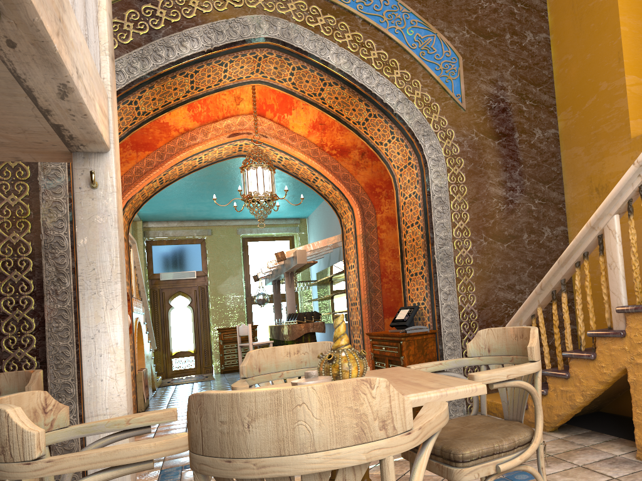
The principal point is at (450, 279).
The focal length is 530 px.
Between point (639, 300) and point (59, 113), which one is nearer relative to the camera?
point (59, 113)

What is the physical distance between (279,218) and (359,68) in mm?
10948

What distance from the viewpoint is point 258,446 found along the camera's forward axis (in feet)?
4.31

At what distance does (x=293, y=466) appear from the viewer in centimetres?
131

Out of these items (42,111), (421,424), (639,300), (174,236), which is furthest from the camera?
(174,236)

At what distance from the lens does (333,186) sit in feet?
31.0

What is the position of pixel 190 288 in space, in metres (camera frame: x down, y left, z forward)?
(0.28, 7.50, 15.44)

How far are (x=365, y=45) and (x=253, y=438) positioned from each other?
5.92m

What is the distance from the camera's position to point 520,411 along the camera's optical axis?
9.60ft

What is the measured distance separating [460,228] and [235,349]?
10767 mm

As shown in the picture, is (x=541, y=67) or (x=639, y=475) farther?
(x=541, y=67)

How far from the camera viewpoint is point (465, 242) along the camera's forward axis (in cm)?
665

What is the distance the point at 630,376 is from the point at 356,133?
499 centimetres

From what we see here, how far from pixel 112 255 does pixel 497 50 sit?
547 cm

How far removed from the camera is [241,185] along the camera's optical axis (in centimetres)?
1200

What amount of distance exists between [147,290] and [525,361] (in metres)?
14.8

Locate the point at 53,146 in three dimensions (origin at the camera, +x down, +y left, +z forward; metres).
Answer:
(-0.76, 2.29, 3.07)

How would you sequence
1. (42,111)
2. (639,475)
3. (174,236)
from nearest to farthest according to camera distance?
(42,111) < (639,475) < (174,236)

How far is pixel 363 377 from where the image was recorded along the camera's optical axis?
138 cm

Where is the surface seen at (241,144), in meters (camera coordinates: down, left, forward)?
(-2.27, 3.58, 9.06)

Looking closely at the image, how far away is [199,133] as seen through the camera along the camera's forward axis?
8.34 m

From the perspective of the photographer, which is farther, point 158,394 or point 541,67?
point 158,394

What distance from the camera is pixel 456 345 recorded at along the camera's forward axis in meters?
6.39
